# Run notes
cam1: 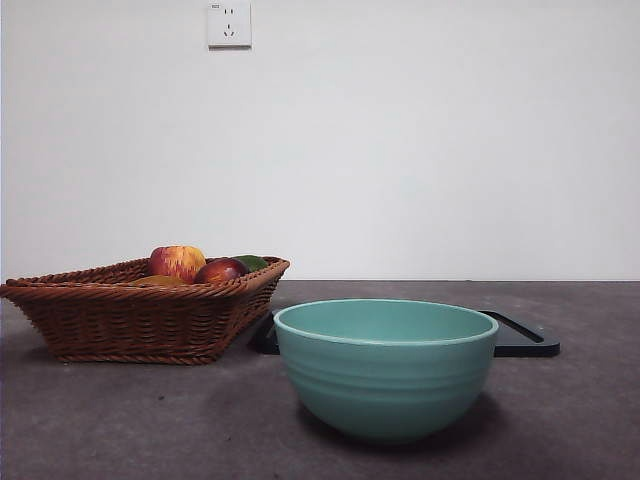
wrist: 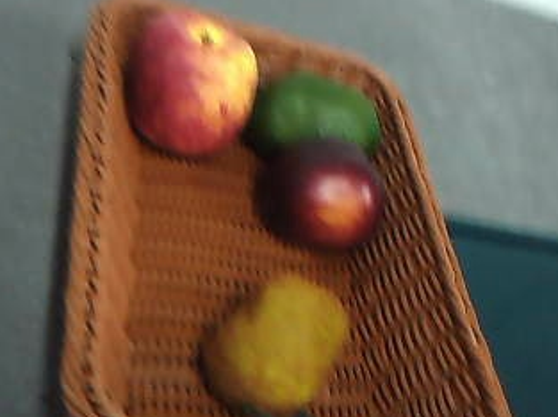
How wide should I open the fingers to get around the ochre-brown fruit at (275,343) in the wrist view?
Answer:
Roughly 66 millimeters.
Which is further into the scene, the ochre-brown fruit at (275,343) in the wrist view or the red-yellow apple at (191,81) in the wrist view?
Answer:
The red-yellow apple.
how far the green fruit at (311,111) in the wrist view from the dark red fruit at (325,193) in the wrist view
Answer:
Roughly 63 millimeters.
